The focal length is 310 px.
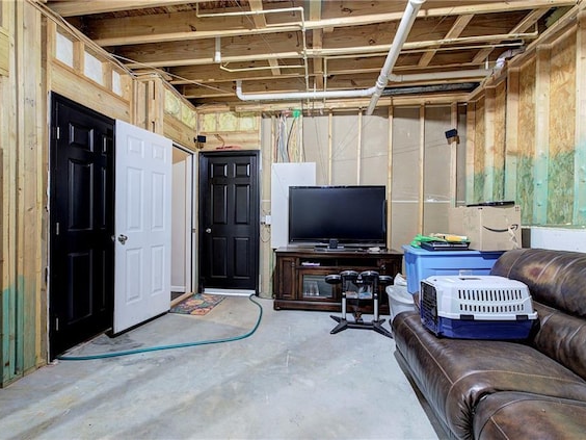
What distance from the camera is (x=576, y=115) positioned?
7.93 feet

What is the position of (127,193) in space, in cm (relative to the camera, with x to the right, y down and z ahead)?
(-162, -25, 294)

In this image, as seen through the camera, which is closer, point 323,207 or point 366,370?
point 366,370

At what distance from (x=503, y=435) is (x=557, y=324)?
0.91 metres

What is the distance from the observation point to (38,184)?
86.8 inches

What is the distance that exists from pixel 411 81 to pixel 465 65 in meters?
0.61

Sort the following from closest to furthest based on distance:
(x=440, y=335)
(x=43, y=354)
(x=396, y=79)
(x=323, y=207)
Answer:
(x=440, y=335) < (x=43, y=354) < (x=396, y=79) < (x=323, y=207)

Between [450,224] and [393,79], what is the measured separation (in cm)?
178

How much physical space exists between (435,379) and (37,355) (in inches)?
105

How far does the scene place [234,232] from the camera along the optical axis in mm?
4546

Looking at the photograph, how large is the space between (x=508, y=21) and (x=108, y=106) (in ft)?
12.4

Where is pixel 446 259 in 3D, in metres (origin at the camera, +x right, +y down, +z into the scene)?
(1.44, 0.37, 2.99)

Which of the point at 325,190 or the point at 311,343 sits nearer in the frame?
the point at 311,343

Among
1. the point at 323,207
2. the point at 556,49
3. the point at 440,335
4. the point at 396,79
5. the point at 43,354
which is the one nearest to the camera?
the point at 440,335

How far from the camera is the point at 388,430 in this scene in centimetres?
170

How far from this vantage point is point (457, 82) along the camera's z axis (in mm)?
3843

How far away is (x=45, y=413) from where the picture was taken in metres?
1.72

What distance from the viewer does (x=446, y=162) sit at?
4227mm

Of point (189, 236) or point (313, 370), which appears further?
point (189, 236)

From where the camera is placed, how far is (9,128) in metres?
2.00

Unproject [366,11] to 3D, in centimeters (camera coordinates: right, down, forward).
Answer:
(60, -171, 258)

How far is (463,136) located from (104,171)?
4295mm

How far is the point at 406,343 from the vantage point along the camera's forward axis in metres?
2.00
